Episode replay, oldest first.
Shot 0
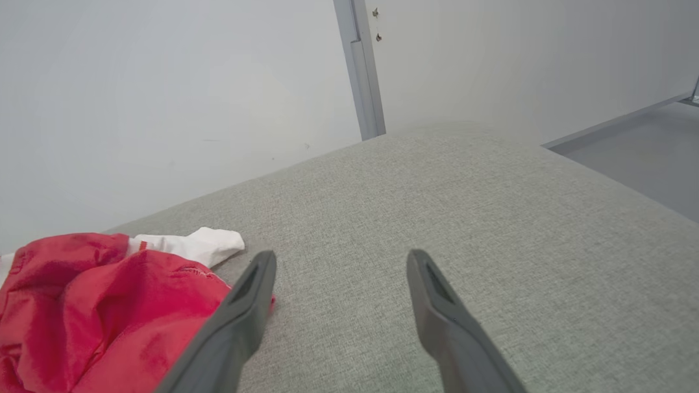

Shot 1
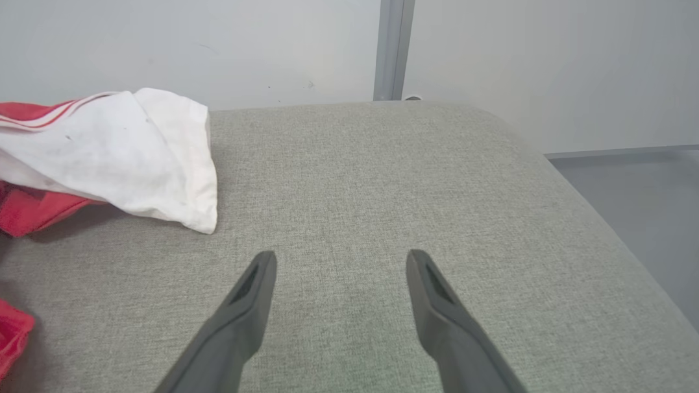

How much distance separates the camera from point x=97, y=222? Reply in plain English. The picture puts point x=97, y=222 at a depth of 203 mm.
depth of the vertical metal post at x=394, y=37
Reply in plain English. From where the picture was taken, the vertical metal post at x=394, y=37 is about 541 mm away.
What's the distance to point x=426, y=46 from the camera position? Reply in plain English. Relative to the camera, point x=426, y=46 sits at a depth of 569 mm.
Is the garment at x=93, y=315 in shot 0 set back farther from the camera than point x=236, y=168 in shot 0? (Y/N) N
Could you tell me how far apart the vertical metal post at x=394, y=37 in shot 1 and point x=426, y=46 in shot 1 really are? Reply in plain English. Taking depth into account, the vertical metal post at x=394, y=37 in shot 1 and point x=426, y=46 in shot 1 are 64 mm apart.
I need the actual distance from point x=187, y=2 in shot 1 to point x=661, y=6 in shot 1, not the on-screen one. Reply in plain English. The distance separating point x=187, y=2 in shot 1 and point x=661, y=6 in shot 1 is roughly 831 mm.
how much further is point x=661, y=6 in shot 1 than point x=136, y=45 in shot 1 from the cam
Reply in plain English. From the camera, point x=661, y=6 in shot 1 is more distant than point x=136, y=45 in shot 1 by 193 mm.
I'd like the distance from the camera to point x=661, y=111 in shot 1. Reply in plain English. Point x=661, y=111 in shot 1 has a depth from the camera of 788 mm.
